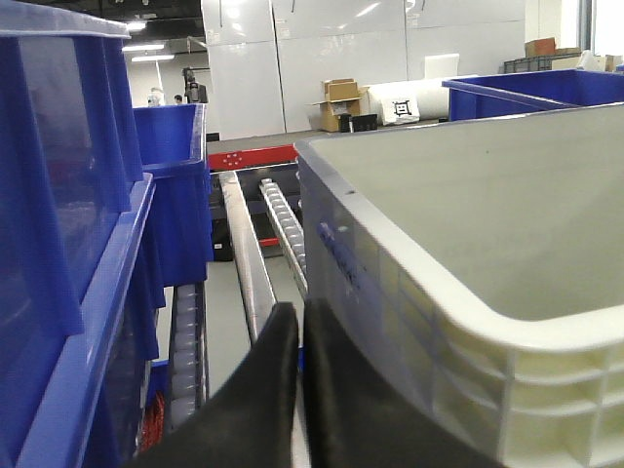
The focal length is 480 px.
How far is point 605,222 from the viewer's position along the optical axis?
1.528 ft

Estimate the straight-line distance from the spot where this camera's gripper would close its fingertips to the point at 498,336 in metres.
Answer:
0.064

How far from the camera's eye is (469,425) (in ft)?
0.552

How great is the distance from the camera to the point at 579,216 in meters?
0.455

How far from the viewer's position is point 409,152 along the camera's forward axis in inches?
15.88

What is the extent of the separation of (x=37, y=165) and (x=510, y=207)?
1.227ft

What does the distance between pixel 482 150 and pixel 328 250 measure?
0.633ft

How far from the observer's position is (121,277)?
31.3 centimetres

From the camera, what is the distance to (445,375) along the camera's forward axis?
16.8 centimetres

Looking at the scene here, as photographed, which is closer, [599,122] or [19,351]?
[19,351]

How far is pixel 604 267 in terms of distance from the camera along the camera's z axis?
0.485 m

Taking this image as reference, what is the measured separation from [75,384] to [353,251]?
137 millimetres

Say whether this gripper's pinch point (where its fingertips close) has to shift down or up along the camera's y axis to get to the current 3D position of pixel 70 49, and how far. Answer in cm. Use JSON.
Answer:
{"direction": "up", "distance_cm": 13.9}

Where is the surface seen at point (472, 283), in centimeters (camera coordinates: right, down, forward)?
(16.1, 6.4, 45.1)

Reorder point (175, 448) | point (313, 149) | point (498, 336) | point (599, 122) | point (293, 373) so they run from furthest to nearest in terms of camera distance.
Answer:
point (599, 122)
point (313, 149)
point (498, 336)
point (293, 373)
point (175, 448)

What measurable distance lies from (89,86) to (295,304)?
596mm

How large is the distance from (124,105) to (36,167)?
29.0 centimetres

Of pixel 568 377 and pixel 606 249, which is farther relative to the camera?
pixel 606 249

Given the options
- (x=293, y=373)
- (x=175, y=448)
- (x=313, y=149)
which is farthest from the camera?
(x=313, y=149)

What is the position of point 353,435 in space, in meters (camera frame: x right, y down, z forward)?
(0.007, 0.030, 0.066)

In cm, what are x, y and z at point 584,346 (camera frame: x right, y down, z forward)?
(8.2, 3.8, 14.1)

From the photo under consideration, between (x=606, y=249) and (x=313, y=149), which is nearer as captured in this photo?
(x=313, y=149)

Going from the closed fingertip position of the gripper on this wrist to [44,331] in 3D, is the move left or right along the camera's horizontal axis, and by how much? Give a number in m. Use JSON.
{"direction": "left", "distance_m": 0.114}

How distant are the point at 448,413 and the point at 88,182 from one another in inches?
10.54

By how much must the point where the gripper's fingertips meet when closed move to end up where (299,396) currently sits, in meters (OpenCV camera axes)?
(0.000, 0.016, 0.002)

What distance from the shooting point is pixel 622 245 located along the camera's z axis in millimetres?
481

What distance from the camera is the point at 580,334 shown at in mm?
145
